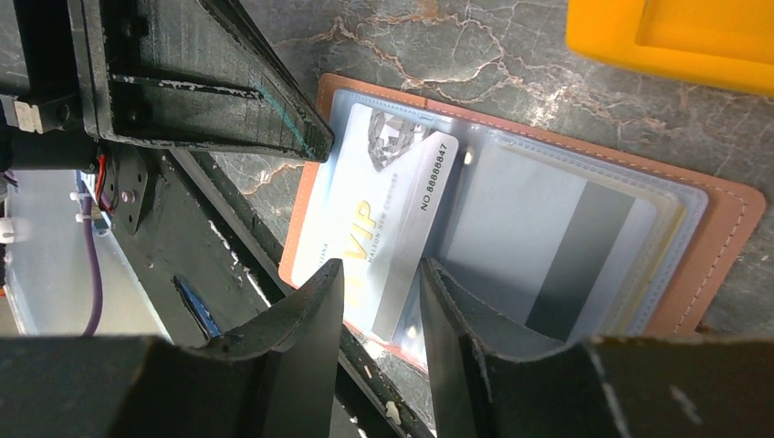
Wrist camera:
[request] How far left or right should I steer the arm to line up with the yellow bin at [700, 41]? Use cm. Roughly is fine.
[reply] right by 6cm
